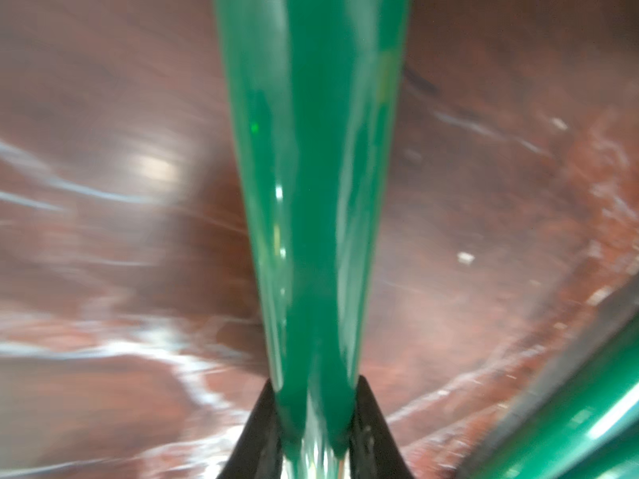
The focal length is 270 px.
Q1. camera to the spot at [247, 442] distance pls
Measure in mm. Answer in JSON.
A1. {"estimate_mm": 67}

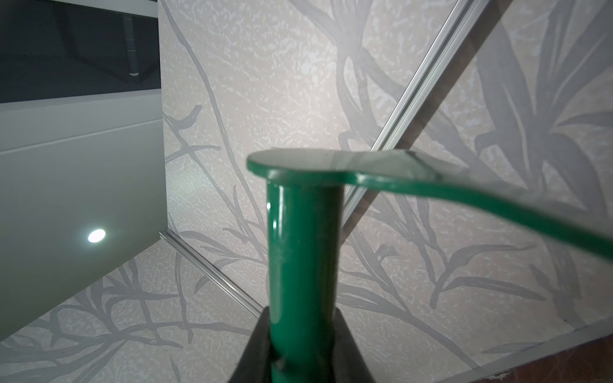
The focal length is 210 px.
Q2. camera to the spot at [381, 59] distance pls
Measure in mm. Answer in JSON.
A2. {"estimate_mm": 327}

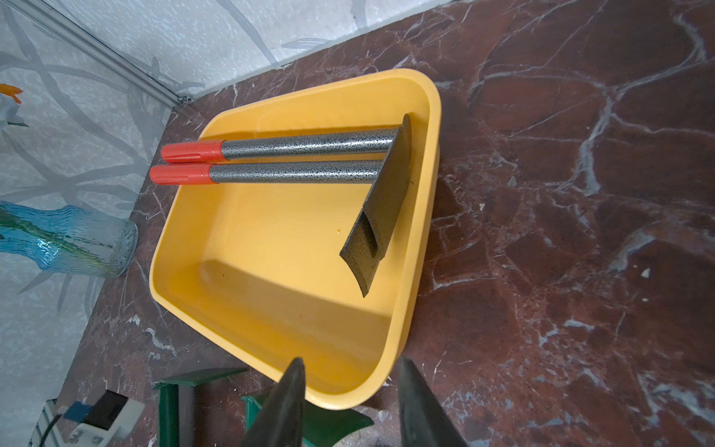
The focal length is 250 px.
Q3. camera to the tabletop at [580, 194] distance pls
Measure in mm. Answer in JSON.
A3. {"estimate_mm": 186}

